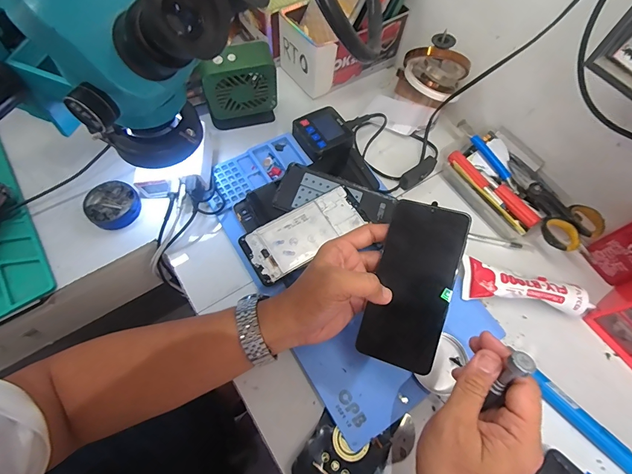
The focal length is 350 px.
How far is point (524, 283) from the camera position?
40.1 cm

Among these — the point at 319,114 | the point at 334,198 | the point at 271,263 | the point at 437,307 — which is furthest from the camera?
the point at 319,114

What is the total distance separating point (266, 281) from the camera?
398 mm

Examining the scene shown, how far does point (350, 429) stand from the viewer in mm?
349

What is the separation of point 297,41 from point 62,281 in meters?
0.456

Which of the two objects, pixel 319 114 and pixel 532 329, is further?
pixel 319 114

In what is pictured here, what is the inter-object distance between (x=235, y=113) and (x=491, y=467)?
495 millimetres

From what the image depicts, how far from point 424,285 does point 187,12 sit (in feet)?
0.938

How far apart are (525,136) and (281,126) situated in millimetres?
353

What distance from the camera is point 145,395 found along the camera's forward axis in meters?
0.338

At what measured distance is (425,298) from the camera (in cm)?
33.1

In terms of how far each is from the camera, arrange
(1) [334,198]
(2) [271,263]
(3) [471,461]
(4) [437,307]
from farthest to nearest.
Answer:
(1) [334,198] > (2) [271,263] > (4) [437,307] > (3) [471,461]

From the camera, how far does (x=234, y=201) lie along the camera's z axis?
456mm

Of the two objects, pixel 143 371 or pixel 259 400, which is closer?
pixel 143 371

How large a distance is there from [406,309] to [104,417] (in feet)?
1.014

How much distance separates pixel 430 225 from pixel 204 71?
32.4 cm

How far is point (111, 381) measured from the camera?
0.322m

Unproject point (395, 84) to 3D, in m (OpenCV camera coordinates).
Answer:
(0.122, -0.233, 0.527)

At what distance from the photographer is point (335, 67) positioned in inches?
20.85

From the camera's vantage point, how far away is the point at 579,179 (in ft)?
1.444

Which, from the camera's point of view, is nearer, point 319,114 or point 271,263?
point 271,263

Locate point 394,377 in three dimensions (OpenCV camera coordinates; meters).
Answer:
(0.084, 0.152, 0.374)

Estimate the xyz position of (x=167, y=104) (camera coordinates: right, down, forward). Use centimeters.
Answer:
(-13.7, -12.2, 32.0)
